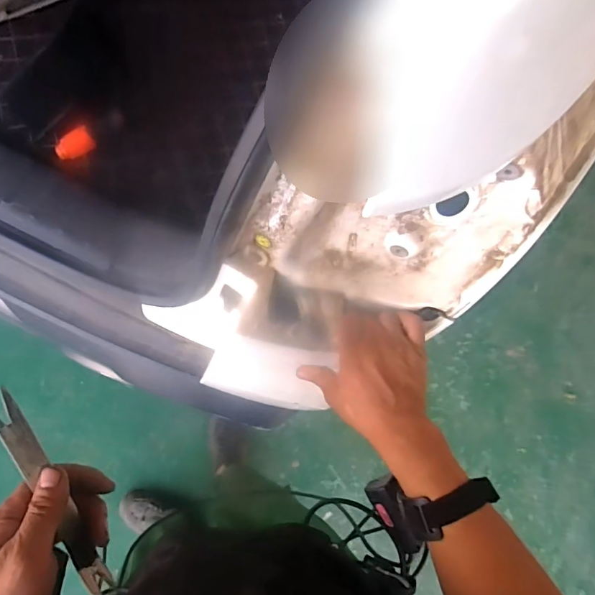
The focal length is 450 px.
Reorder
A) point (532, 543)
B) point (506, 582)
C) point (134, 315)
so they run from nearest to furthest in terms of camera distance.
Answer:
point (506, 582)
point (134, 315)
point (532, 543)

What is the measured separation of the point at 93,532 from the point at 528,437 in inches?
62.86

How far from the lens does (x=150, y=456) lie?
128.5 centimetres

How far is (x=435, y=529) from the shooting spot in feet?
1.187

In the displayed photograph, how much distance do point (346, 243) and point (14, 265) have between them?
1.601 feet

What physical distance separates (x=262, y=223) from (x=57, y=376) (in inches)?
43.97

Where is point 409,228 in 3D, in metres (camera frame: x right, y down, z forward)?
(0.106, -0.063, 0.456)

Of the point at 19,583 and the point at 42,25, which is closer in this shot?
the point at 19,583

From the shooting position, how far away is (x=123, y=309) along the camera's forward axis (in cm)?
63.9

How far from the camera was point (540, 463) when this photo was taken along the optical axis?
5.091 feet

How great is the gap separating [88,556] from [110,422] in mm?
1054

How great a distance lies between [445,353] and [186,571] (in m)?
1.246

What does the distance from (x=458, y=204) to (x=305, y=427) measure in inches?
41.99

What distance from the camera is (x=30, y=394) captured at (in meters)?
1.216

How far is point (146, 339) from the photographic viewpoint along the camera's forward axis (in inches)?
25.81

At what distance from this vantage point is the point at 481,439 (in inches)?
59.29

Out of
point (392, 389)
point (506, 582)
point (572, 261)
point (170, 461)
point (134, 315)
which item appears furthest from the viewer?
point (572, 261)

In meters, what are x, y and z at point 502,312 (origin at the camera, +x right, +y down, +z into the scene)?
(0.683, 0.065, 1.590)

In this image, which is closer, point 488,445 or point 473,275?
point 473,275

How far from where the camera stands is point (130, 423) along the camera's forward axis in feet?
4.241

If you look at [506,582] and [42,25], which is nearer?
[506,582]

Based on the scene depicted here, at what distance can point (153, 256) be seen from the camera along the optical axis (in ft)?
2.114

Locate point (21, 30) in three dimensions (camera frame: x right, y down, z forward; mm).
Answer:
(-420, -397, 693)
